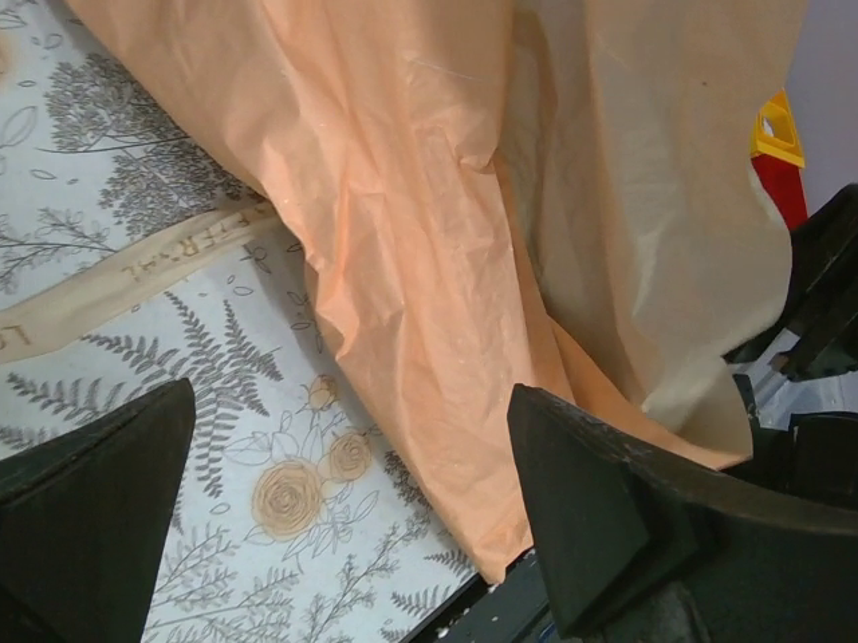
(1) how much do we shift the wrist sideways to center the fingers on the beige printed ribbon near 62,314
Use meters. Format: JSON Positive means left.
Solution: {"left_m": 0.12}
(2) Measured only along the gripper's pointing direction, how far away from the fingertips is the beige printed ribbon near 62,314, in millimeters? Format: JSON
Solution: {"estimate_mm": 77}
